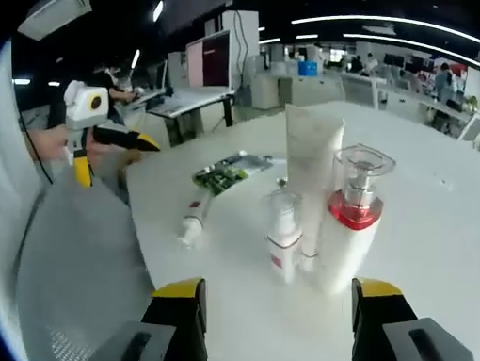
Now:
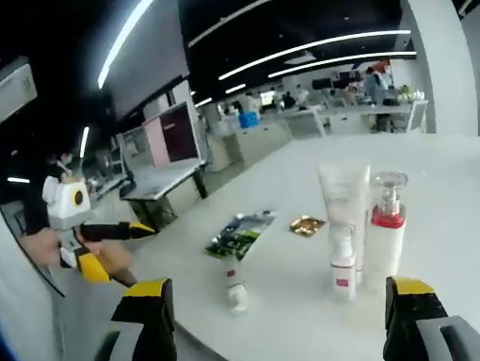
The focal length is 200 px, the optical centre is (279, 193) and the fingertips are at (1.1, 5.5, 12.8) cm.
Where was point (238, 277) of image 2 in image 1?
[200, 211]
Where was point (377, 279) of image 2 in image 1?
[325, 277]
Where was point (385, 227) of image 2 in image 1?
[343, 222]
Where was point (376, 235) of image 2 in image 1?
[329, 222]
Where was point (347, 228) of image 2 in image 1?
[289, 198]
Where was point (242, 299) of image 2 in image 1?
[189, 233]
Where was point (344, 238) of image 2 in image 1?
[282, 210]
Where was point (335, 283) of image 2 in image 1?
[271, 258]
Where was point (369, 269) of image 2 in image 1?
[318, 259]
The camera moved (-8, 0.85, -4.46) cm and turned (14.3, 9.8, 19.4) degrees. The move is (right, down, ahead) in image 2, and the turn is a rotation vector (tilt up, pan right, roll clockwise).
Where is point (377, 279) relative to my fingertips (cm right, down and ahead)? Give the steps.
Match in image 1: (325, 277)
Lens distortion: too large to triangulate
Depth: about 22.5 cm
Right of the camera: about 13.2 cm
Down from the camera: about 11.5 cm
From the fingertips = (right, down, depth) - fingertips = (13.2, 11.5, 22.5) - (1.1, 5.5, 12.8) = (12.1, 6.0, 9.7) cm
Between the fingers? no
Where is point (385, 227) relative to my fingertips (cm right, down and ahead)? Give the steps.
Match in image 1: (343, 222)
Lens distortion: too large to triangulate
Depth: about 18.6 cm
Right of the camera: about 11.1 cm
Down from the camera: about 3.6 cm
From the fingertips = (right, down, depth) - fingertips = (11.1, 3.6, 18.6) - (1.1, 5.5, 12.8) = (10.0, -1.9, 5.8) cm
Between the fingers? no
